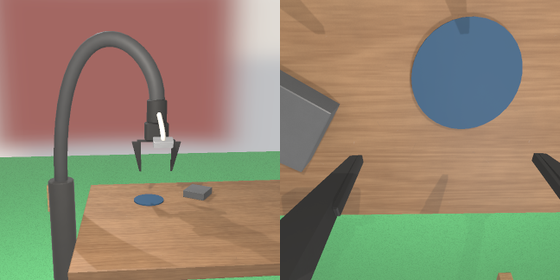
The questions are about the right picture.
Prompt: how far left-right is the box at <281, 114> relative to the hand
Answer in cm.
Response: 12.9 centimetres to the left

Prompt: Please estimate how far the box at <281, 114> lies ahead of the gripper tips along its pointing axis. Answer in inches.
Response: ~2.5 inches

